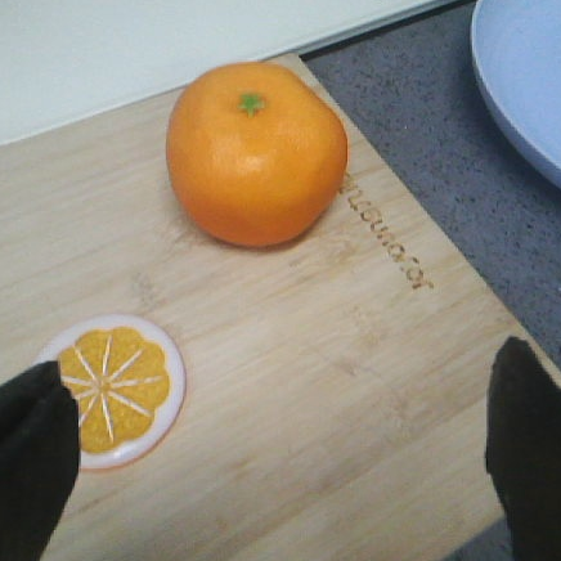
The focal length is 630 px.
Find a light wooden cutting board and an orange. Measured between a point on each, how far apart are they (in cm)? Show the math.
Light wooden cutting board: pixel (317, 474), depth ≈ 22.5 cm
Orange: pixel (256, 146), depth ≈ 23.6 cm
Gap across the image ≈ 12.1 cm
Depth gap = 23.6 - 22.5 = 1.1 cm
Total distance = sqrt(gap across the image^2 + depth gap^2) = sqrt(12.1^2 + 1.1^2) = 12.1 cm
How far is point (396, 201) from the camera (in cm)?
29.0
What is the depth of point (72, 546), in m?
0.21
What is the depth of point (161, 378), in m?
0.24
